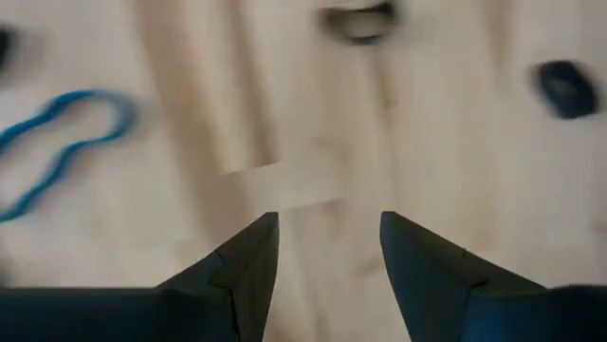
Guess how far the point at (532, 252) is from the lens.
27.4 centimetres

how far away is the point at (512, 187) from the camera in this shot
26.5 centimetres

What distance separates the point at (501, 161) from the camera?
26.1 centimetres

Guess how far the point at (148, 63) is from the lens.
23.9 centimetres

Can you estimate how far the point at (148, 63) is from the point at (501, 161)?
30.2 centimetres

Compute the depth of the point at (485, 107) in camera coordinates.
25.4 centimetres

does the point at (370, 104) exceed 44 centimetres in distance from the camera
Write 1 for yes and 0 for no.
0

